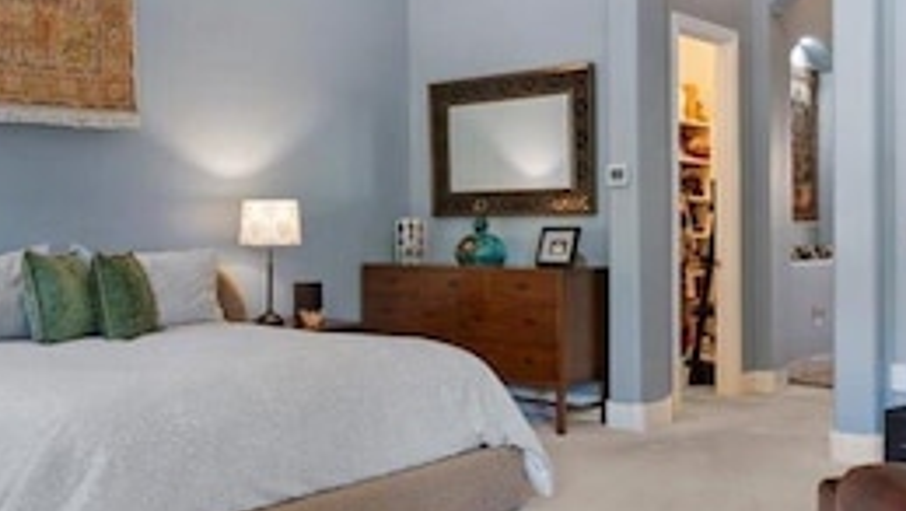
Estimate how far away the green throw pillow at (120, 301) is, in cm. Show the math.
Edges: (124, 252), (124, 339)
Real size ≈ 36.0 cm
Size in the image = 339 - 252 = 87 px
Focal length ≈ 1030 px
Depth = focal length × real size / size in the image = 1030 × 36.0 / 87 = 426.2 cm
